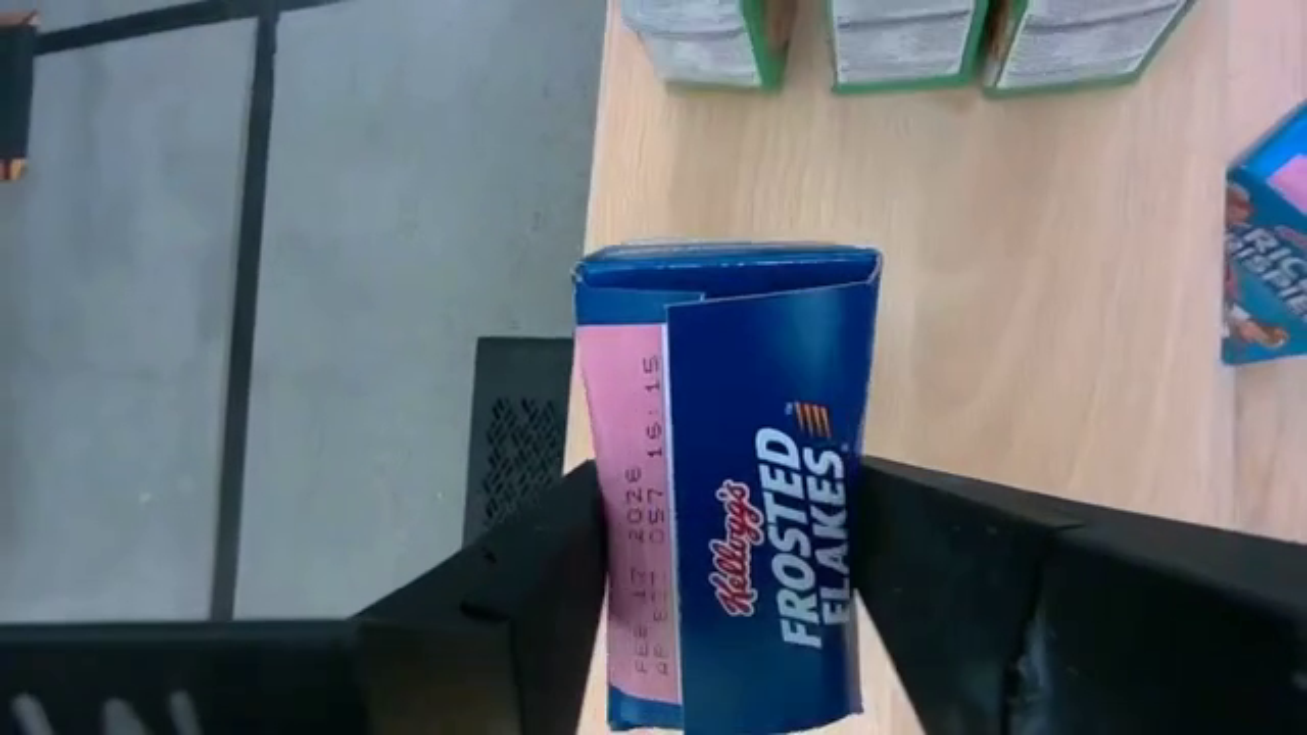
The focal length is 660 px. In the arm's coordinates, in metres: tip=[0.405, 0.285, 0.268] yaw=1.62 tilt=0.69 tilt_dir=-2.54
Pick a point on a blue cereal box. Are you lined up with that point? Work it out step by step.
Blue cereal box: pixel (723, 325)
Going straight down, the gripper lands at: (720, 487)
Gap right in the image ≈ 0.011 m
Gap up in the image ≈ 0.018 m
Image right, in the arm's axes = (cos(yaw), sin(yaw)) = (cos(1.62), sin(1.62)) = (-0.049, 0.999)
Image up, in the arm's axes = (-sin(yaw), cos(yaw)) = (-0.999, -0.049)
Move = gap right * image right + gap up * image up = 0.011 * (-0.049, 0.999) + 0.018 * (-0.999, -0.049) = (-0.019, 0.010) m
Goal = tip + move = (0.405, 0.285) + (-0.019, 0.010) = (0.386, 0.295) m
Length of the move = sqrt((-0.019)^2 + 0.010^2) = 0.021 m
Lined up (within 0.02 m)? 0.021 >= 0.02, so no
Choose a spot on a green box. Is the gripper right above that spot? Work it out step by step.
Green box: pixel (715, 41)
Going straight down, the gripper lands at: (720, 487)
Gap right in the image ≈ -0.016 m
Gap up in the image ≈ 0.132 m
Image right, in the arm's axes = (cos(yaw), sin(yaw)) = (cos(1.62), sin(1.62)) = (-0.049, 0.999)
Image up, in the arm's axes = (-sin(yaw), cos(yaw)) = (-0.999, -0.049)
Move = gap right * image right + gap up * image up = -0.016 * (-0.049, 0.999) + 0.132 * (-0.999, -0.049) = (-0.131, -0.022) m
Goal = tip + move = (0.405, 0.285) + (-0.131, -0.022) = (0.274, 0.263) m
Length of the move = sqrt((-0.131)^2 + (-0.022)^2) = 0.133 m
Lined up (within 0.02 m)? 0.133 >= 0.02, so no
